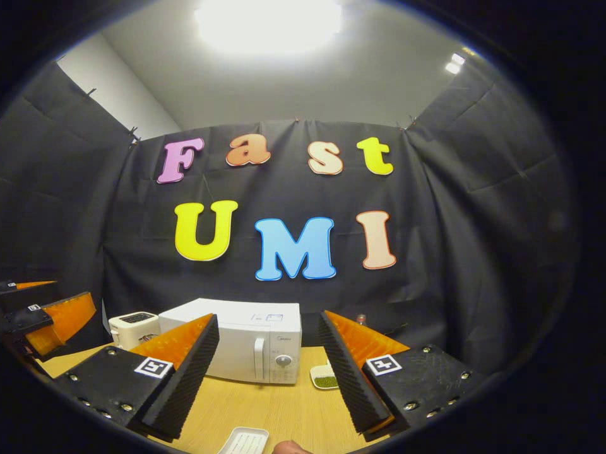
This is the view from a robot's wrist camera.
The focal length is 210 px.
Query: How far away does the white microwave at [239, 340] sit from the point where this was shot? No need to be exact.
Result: It's about 42 cm away.
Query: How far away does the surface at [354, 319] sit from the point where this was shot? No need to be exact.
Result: It's about 78 cm away.
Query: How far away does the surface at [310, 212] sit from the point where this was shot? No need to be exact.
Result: It's about 89 cm away.
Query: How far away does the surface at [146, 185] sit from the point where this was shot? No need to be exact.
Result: It's about 84 cm away.
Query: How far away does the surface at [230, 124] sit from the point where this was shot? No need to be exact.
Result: It's about 103 cm away.
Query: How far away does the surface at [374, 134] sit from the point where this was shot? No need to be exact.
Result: It's about 107 cm away.
